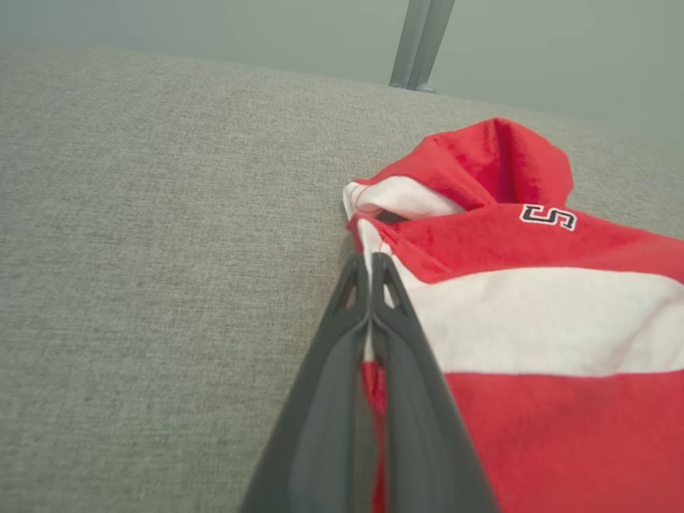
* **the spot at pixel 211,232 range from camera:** 14.6 centimeters
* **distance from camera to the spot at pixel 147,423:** 10.2 centimeters
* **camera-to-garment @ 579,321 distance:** 10.3 centimeters
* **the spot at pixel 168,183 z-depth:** 15.9 centimeters
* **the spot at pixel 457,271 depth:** 12.2 centimeters
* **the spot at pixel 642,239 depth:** 13.6 centimeters
